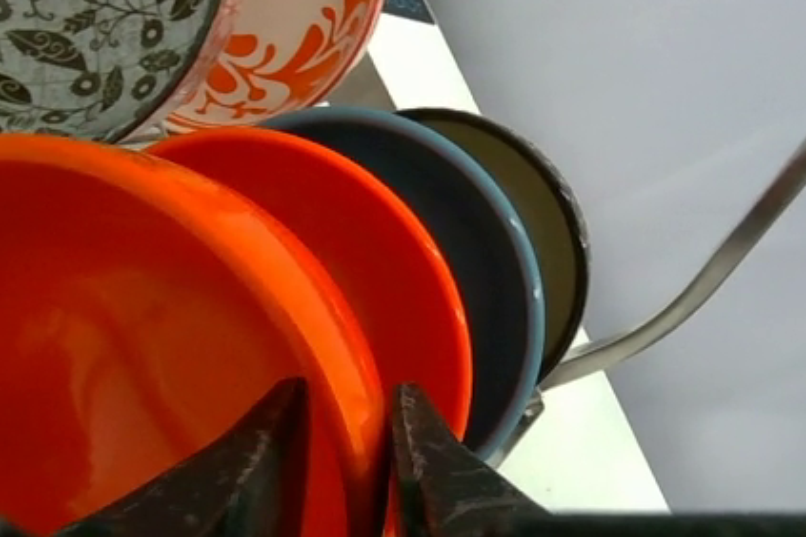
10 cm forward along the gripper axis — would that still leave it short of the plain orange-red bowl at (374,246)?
no
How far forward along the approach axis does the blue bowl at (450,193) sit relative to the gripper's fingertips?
Looking down the gripper's axis, the fingertips are behind the blue bowl at (450,193) by 7.2 cm.
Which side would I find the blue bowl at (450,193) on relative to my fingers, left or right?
Relative to my fingers, the blue bowl at (450,193) is on my right.
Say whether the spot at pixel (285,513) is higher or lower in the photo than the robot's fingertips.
The spot at pixel (285,513) is lower in the photo.
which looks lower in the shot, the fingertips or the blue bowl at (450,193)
In the shot, the fingertips appear lower than the blue bowl at (450,193).
